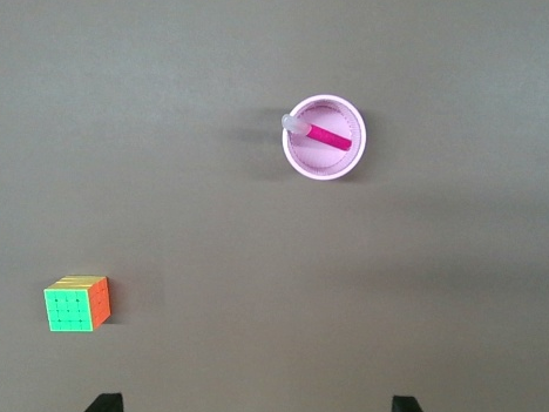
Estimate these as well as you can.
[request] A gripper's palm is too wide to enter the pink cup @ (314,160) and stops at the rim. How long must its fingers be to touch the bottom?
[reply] 9 cm
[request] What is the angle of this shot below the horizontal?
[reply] 81 deg
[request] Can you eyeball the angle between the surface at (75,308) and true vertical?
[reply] 89 deg
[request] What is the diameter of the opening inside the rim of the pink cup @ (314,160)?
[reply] 8 cm
